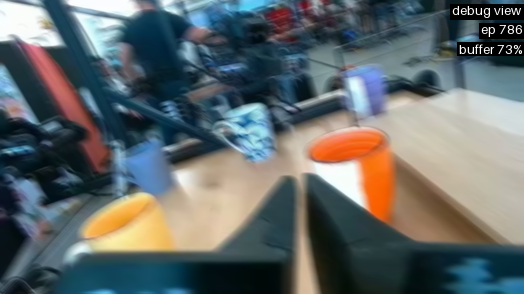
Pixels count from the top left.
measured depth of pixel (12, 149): 27.9in
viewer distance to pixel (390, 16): 164.7in
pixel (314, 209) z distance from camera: 3.4in
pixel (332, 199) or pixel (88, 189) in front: Pixel (332, 199)
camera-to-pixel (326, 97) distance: 35.7in
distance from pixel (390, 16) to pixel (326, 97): 159.8in
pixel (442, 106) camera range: 18.5in
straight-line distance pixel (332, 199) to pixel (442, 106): 18.8in
